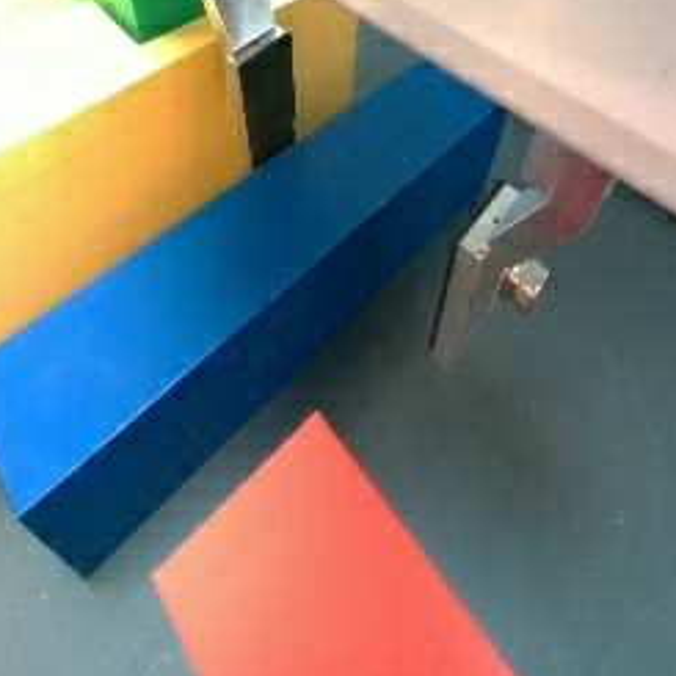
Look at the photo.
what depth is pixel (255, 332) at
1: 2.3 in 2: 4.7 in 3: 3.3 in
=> 2
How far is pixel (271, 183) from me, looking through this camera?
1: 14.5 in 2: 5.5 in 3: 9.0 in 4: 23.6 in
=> 2
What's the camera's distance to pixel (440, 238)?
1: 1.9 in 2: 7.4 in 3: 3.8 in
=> 2
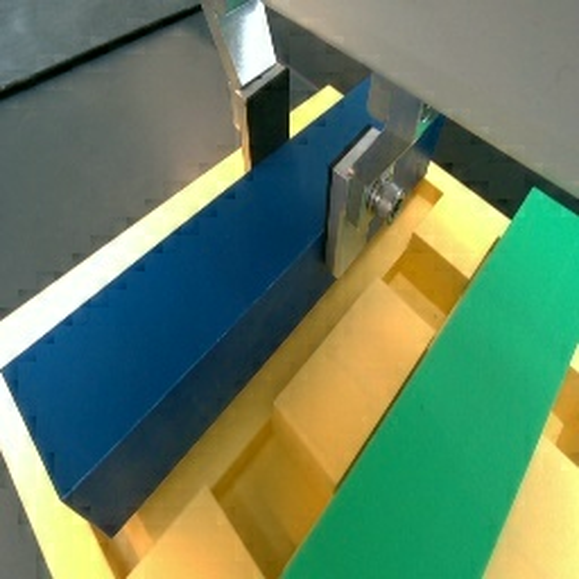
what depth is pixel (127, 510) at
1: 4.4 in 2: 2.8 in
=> 1
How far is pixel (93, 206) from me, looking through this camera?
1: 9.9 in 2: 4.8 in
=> 1
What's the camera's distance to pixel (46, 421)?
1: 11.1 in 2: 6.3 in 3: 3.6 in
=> 3
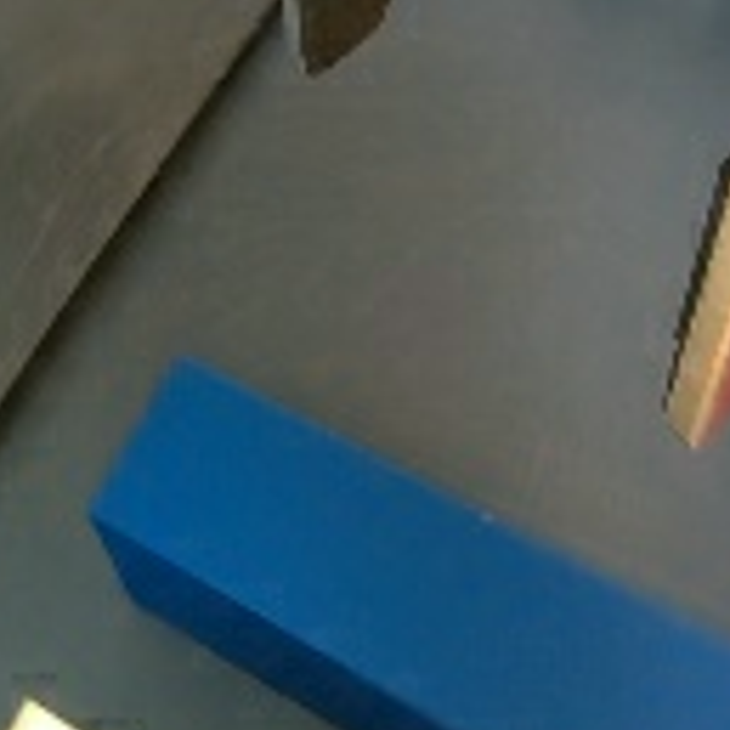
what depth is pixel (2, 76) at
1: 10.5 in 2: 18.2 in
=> 1
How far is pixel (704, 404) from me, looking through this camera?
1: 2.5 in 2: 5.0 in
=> 2
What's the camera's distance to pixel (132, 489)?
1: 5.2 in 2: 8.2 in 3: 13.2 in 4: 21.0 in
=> 2
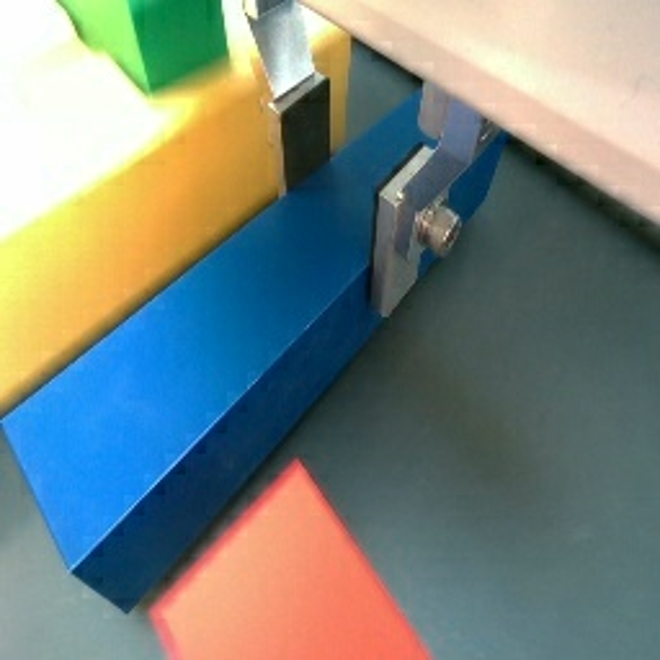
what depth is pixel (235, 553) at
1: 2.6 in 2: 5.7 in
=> 1
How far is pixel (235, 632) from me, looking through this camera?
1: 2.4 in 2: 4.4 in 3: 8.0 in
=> 1
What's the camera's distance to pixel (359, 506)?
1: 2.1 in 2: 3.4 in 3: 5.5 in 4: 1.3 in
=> 3
